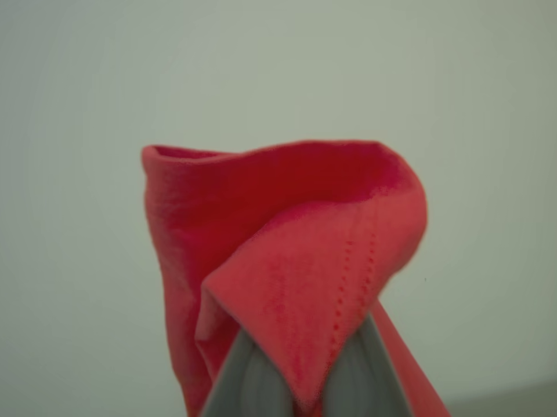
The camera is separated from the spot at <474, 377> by 0.513 meters.
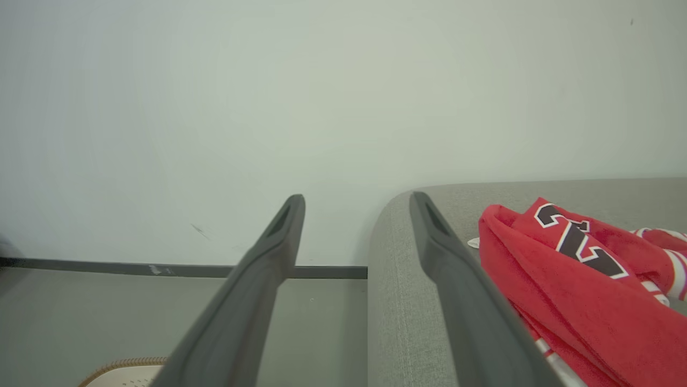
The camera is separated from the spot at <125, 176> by 0.583 meters.
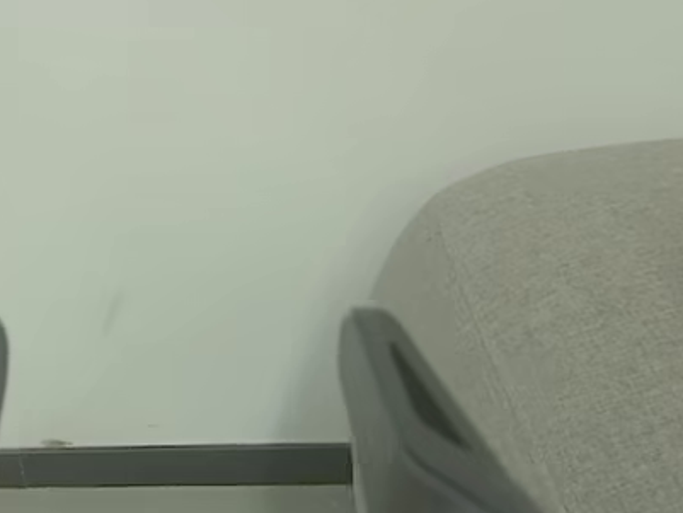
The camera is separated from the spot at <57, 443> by 0.670 meters.
